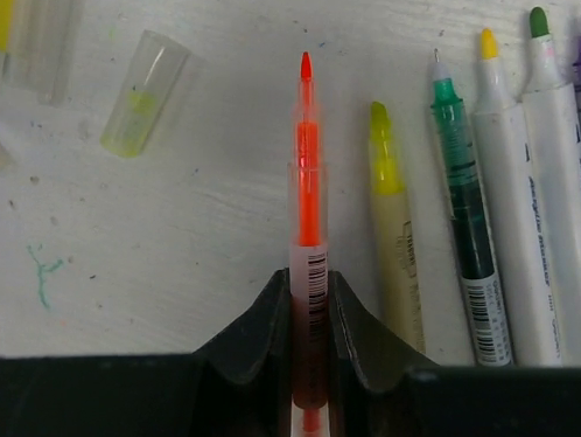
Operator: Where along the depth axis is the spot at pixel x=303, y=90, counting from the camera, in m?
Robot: 0.130m
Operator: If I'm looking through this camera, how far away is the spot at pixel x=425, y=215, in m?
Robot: 0.136m
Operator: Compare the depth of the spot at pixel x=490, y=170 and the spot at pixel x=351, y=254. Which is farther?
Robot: the spot at pixel x=351, y=254
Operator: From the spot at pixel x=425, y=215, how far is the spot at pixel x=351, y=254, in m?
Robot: 0.026m
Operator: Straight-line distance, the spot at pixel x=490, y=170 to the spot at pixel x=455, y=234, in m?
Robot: 0.021m
